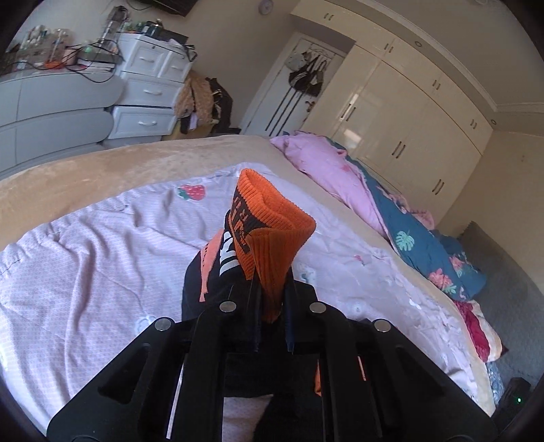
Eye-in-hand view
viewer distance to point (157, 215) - 31 centimetres.
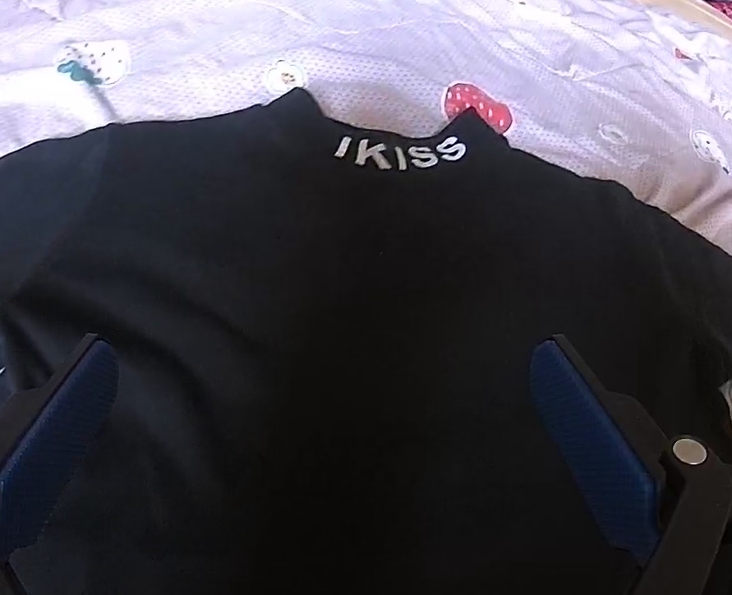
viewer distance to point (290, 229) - 27 centimetres.
